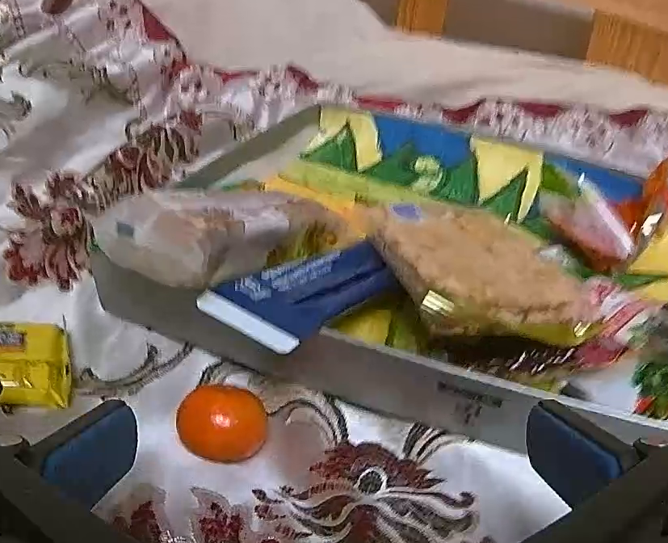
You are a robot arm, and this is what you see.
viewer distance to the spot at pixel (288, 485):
20.1 cm
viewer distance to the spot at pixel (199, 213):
23.0 cm
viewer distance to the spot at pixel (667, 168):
33.0 cm
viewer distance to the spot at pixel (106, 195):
33.1 cm
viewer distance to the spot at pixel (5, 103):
35.3 cm
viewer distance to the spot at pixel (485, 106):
45.6 cm
